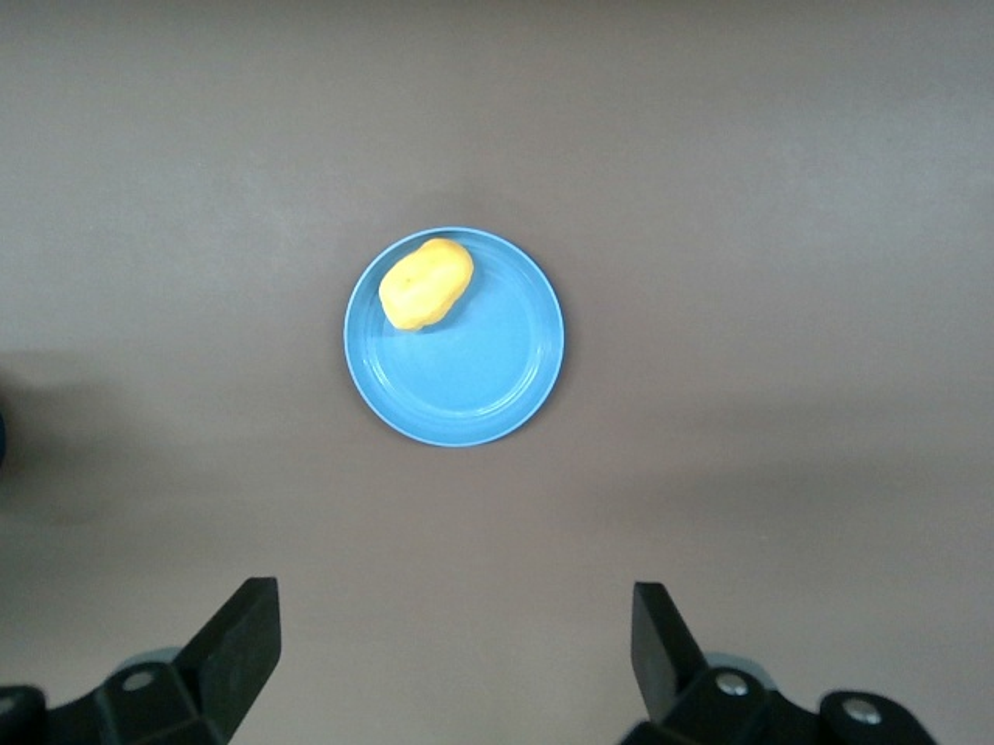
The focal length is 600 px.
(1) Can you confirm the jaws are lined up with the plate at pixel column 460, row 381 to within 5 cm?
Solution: yes
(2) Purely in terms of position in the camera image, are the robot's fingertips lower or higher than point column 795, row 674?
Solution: The robot's fingertips are higher in the camera image.
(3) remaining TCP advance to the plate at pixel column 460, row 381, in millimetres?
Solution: Still 405 mm.
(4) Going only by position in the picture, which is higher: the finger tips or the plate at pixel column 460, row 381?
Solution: The plate at pixel column 460, row 381 is higher in the picture.
